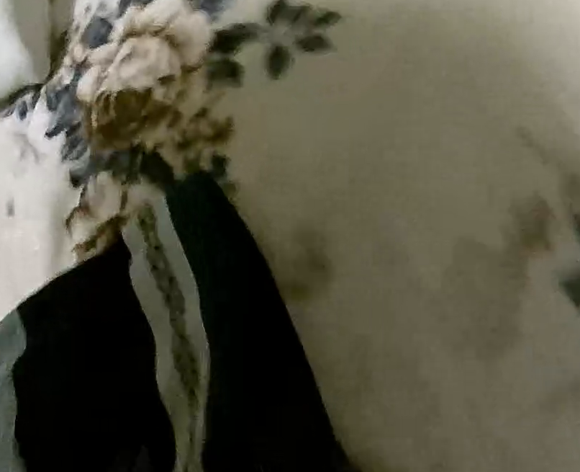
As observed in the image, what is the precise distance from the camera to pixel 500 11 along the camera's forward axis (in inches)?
7.42

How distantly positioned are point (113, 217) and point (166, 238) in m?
0.057

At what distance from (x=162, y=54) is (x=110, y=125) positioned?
0.162 ft

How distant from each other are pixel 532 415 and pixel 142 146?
21.0cm

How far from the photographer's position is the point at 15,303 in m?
0.227

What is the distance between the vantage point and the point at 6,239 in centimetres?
24.5

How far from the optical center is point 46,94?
0.870 ft

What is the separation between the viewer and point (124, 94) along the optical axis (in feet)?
0.757

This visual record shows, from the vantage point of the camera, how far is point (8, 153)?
26.7 centimetres

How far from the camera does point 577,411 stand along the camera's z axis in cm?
12.6

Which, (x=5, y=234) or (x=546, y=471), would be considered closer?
(x=546, y=471)

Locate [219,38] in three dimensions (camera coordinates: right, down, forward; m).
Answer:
(-0.033, -0.106, 0.218)

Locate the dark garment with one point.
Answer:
(234,427)

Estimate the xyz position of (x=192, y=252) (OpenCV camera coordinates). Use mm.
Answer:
(-37, 6, 169)

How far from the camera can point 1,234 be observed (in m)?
0.249

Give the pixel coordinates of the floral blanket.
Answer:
[486, 211]

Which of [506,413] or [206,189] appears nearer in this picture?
[506,413]

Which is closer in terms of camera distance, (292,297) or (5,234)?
(292,297)

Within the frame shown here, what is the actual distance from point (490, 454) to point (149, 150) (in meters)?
0.202
